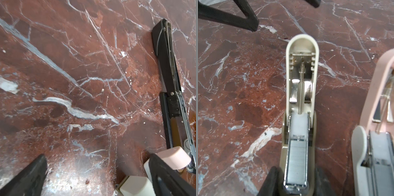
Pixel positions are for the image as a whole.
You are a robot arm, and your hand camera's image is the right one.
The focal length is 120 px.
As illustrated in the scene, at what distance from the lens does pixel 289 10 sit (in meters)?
0.30

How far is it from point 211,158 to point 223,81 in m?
0.09

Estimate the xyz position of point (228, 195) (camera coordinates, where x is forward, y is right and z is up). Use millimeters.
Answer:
(91, -51, -68)

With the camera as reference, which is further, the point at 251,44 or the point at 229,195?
the point at 251,44

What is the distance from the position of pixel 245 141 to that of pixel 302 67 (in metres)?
0.08

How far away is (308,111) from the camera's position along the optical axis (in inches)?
4.00

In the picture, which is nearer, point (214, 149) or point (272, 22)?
point (214, 149)

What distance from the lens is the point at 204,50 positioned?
0.21m

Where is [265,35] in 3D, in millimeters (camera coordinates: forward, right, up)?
(231, -57, 107)

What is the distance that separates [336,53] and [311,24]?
0.320 feet

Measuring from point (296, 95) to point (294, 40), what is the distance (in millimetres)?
37

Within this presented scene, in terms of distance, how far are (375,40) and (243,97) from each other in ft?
0.73

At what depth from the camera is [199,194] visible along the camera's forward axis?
0.300ft

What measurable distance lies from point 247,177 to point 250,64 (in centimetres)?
13.7

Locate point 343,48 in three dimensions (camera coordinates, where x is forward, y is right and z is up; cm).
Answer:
(20.2, 7.5, 7.4)

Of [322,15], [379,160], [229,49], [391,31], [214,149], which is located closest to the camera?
[379,160]

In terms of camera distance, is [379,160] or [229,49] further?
[229,49]

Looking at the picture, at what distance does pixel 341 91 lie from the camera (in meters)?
0.15

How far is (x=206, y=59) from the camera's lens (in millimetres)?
191

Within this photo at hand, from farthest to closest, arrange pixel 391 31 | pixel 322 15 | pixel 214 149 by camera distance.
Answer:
pixel 322 15 → pixel 391 31 → pixel 214 149

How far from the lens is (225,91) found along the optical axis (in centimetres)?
15.1

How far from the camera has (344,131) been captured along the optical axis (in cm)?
11.9

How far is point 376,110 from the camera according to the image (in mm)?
91
